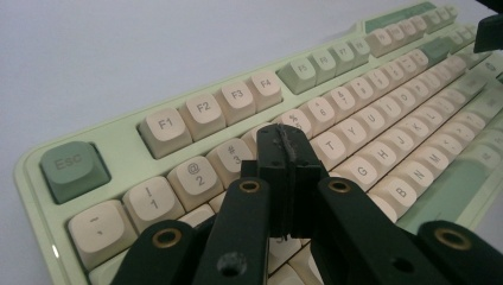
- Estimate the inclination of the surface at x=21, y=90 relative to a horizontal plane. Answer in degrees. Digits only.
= 0
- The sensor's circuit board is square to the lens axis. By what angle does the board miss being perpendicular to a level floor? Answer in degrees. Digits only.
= 55
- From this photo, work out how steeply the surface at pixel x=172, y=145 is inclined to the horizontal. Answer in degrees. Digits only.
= 75
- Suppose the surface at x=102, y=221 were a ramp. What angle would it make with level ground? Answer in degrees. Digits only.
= 7
